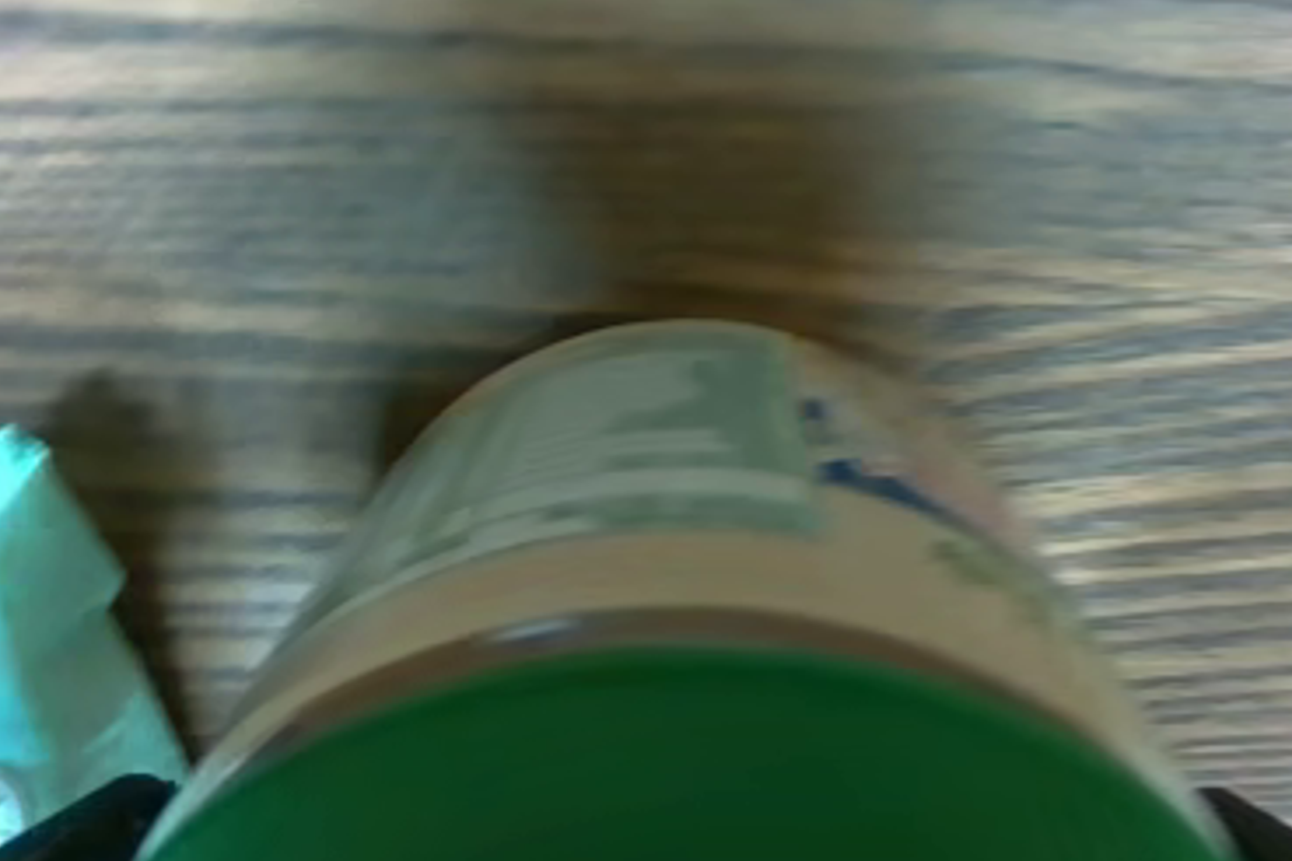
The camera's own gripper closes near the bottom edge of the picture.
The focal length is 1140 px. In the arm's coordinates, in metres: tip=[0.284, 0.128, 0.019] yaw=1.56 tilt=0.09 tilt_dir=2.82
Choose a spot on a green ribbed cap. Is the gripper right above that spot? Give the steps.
Green ribbed cap: pixel (649, 852)
Spot straight below the gripper: (676, 666)
Offset right in the image: about -0.002 m
Offset up in the image: about 0.028 m (measured in the arm's xy plane; from this camera angle, the point appears below the landing spot)
Image right, in the arm's axes = (cos(yaw), sin(yaw)) = (cos(1.56), sin(1.56)) = (0.011, 1.000)
Image up, in the arm's axes = (-sin(yaw), cos(yaw)) = (-1.000, 0.011)
Move = offset right * image right + offset up * image up = -0.002 * (0.011, 1.000) + 0.028 * (-1.000, 0.011) = (-0.028, -0.002) m
New position = tip + move = (0.284, 0.128) + (-0.028, -0.002) = (0.256, 0.126) m
Distance to move = sqrt((-0.028)^2 + (-0.002)^2) = 0.028 m
Lined up (within 0.02 m)? 0.028 >= 0.02, so no
